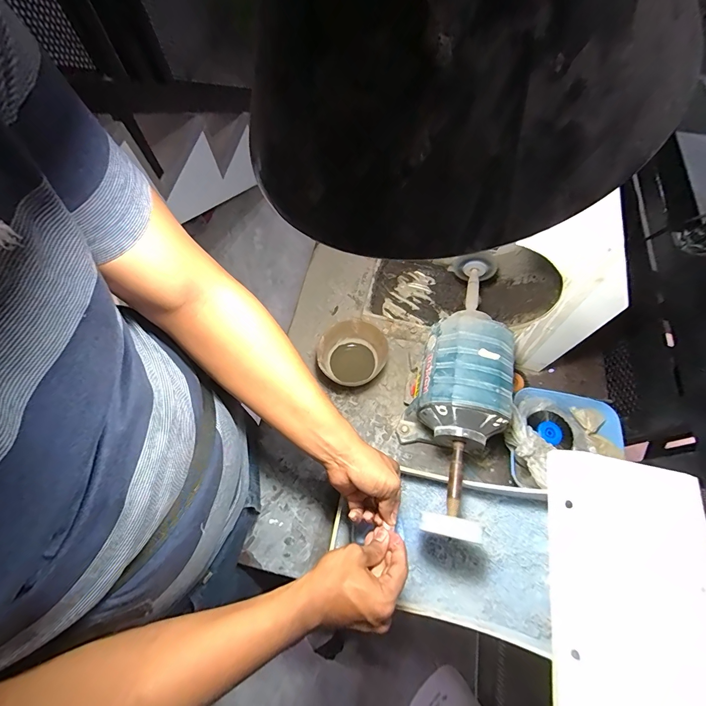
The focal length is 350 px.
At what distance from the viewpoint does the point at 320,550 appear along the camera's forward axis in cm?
55.6

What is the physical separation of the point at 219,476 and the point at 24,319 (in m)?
0.23

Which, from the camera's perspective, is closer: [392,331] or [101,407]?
[101,407]

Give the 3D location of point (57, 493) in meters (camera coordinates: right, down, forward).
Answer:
(-0.183, 0.087, 0.217)

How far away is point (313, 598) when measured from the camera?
35.2 centimetres

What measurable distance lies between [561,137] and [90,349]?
27.7 cm

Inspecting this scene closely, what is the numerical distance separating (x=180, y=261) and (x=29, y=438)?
186 millimetres

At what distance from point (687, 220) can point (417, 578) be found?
68.8 cm

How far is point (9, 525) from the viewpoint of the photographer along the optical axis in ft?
0.65

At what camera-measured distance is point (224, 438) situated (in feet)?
1.30

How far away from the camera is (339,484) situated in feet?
1.44

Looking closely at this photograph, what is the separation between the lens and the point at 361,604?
1.160ft

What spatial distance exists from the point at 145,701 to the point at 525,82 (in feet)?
1.42

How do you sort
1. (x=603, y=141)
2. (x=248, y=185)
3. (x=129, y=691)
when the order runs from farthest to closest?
(x=248, y=185) → (x=129, y=691) → (x=603, y=141)

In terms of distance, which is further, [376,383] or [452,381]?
[376,383]

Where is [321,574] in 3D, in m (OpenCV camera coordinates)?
(-0.033, 0.233, 0.370)

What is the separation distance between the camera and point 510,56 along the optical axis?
0.09 metres

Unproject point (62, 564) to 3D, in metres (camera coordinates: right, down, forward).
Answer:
(-0.194, 0.141, 0.234)

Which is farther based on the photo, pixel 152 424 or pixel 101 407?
pixel 152 424

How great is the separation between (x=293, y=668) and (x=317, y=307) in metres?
1.08

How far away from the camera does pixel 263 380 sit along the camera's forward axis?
1.285 feet

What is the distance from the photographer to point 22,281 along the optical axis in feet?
0.63

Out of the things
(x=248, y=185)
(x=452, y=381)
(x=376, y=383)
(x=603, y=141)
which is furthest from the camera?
(x=248, y=185)
